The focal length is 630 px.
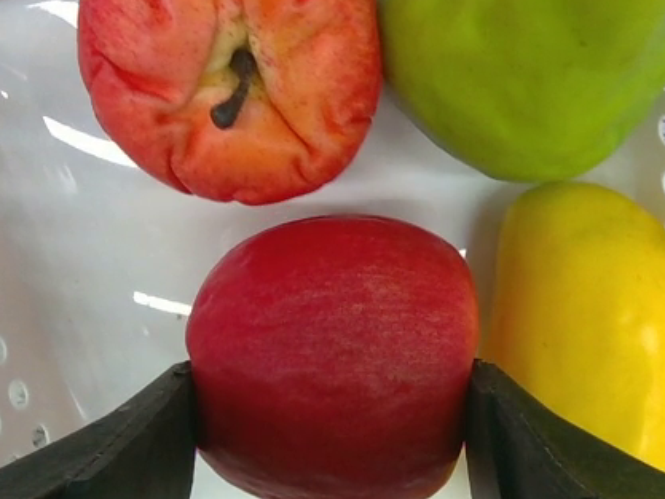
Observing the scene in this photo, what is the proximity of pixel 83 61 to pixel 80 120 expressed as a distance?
64 mm

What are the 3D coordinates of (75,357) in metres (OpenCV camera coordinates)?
(-0.082, 0.035, 0.202)

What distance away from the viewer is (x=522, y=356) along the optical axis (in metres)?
0.160

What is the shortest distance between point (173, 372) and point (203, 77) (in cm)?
5.8

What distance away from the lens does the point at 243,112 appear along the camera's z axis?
12.6 centimetres

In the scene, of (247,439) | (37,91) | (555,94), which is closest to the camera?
(247,439)

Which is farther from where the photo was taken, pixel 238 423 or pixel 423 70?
pixel 423 70

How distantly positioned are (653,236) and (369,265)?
0.082 meters

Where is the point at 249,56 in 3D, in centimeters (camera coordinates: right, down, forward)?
(-1.6, -3.7, 12.6)

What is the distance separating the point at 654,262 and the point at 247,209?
11.4cm

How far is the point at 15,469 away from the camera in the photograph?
0.078m

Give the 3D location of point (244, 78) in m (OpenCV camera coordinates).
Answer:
(-0.017, -0.033, 0.125)

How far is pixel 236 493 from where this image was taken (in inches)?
3.32

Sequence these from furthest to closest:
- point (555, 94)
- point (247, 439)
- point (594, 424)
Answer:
point (594, 424) → point (555, 94) → point (247, 439)

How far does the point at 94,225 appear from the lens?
0.192 meters

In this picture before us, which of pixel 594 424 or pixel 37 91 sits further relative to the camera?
pixel 37 91

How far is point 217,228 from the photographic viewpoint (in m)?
0.192

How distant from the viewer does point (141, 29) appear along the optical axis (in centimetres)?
11.8

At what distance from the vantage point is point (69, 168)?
0.615 ft

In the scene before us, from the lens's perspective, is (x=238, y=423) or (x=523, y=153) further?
(x=523, y=153)

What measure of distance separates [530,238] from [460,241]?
34 mm

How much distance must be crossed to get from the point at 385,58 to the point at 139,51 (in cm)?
5.1

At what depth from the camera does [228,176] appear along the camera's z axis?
13.0 centimetres
